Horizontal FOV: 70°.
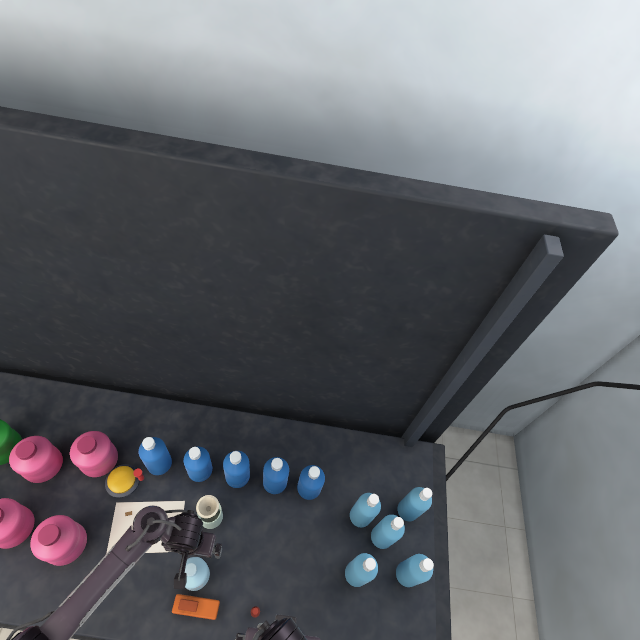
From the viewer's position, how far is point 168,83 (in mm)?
1140

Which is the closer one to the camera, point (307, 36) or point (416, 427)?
point (307, 36)

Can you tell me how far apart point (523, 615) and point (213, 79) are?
2.40m

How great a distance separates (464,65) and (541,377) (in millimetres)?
1436

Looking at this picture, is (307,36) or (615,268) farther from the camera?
(615,268)

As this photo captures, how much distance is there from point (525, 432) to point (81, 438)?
2.08 meters

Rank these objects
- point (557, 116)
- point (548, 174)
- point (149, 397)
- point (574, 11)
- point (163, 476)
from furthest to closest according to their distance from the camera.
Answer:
1. point (149, 397)
2. point (163, 476)
3. point (548, 174)
4. point (557, 116)
5. point (574, 11)

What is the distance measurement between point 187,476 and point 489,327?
1.02 metres

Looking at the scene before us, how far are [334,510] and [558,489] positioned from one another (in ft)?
3.88

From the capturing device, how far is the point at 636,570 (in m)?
1.52

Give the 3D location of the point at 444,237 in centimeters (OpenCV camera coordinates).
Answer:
(23.8, -15.8, 87.9)

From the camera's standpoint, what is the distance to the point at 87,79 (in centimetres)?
115.8

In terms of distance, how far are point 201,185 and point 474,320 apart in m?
0.67

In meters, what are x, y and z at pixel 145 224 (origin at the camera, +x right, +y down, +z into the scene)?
(-0.362, -0.198, 0.952)

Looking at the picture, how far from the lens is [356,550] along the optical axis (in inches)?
54.11

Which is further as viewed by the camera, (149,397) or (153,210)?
(149,397)

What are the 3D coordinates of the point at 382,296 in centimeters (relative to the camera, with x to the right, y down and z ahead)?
(14.2, -5.3, 104.4)

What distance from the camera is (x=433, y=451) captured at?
1.58m

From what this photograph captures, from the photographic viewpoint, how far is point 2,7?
3.426 ft

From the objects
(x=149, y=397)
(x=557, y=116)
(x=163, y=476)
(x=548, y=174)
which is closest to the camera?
(x=557, y=116)

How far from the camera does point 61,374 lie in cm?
160.4

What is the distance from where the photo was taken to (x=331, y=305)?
109.4cm

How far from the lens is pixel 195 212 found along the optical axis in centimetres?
90.8
